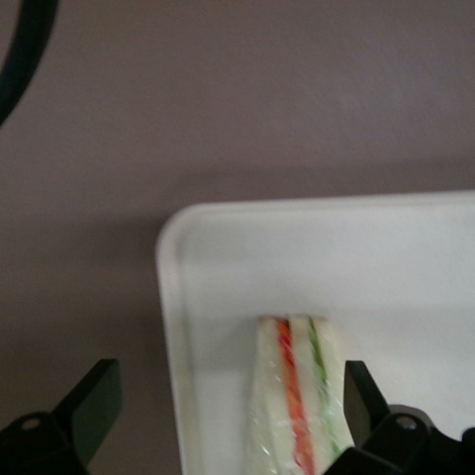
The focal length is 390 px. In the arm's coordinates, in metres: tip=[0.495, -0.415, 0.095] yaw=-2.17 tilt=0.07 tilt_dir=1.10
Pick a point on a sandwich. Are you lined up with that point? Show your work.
Sandwich: pixel (298, 406)
Where the gripper would land: (253, 298)
Offset right in the picture ≈ 0.028 m
Offset up in the picture ≈ -0.041 m
Picture right, in the arm's axes = (cos(yaw), sin(yaw)) = (cos(-2.17), sin(-2.17)) = (-0.564, -0.826)
Picture up, in the arm's axes = (-sin(yaw), cos(yaw)) = (0.826, -0.564)
Move = offset right · picture right + offset up · picture up = 0.028 · (-0.564, -0.826) + (-0.041) · (0.826, -0.564) = (-0.050, 0.000) m
Target = tip + move = (0.495, -0.415) + (-0.050, 0.000) = (0.445, -0.415) m
Length of the move = √((-0.050)² + 0.000²) = 0.050 m
Lined up (within 0.02 m)? 0.050 ≥ 0.02, so no
